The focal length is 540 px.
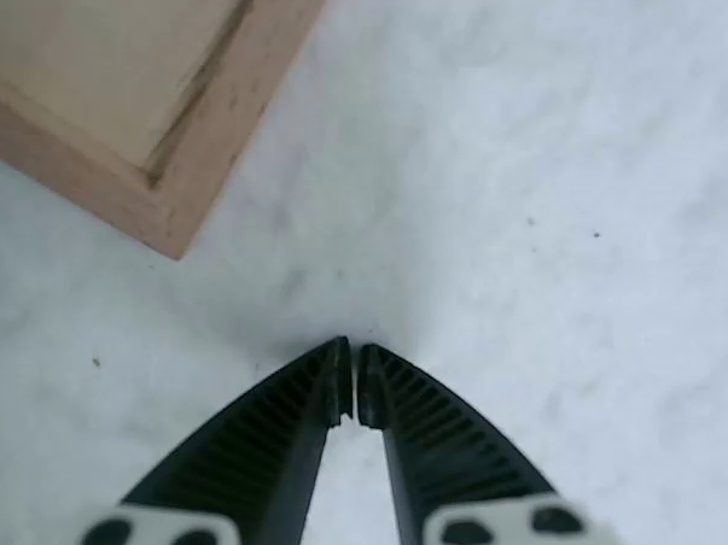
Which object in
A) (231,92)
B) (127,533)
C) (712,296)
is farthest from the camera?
(712,296)

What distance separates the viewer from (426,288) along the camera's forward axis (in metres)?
0.11

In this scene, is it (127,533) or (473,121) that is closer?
(127,533)

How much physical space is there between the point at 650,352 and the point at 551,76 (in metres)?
0.06

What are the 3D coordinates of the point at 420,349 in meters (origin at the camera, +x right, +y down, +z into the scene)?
(0.012, 0.017, 0.117)

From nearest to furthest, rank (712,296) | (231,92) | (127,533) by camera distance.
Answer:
(127,533) → (231,92) → (712,296)

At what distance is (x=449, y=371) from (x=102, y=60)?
90 millimetres

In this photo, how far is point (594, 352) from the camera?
0.382 ft

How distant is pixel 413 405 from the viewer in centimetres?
10.0

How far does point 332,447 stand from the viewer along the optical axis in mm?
126

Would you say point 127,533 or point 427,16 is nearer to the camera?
point 127,533

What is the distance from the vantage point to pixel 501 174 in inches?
4.08

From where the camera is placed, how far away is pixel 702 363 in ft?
0.38

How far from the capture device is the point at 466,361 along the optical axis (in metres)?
0.12

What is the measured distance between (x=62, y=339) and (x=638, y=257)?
120mm

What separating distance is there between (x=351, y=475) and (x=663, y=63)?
0.350 ft

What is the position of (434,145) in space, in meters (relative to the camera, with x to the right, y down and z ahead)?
(0.013, -0.024, 0.102)

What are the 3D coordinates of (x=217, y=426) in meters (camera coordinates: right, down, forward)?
(-0.025, 0.026, 0.094)

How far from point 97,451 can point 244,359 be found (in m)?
0.04

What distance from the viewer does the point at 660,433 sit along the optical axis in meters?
0.12

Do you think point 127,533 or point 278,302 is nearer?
point 127,533

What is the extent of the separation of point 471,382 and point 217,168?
0.227 feet

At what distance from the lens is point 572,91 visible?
0.10 metres
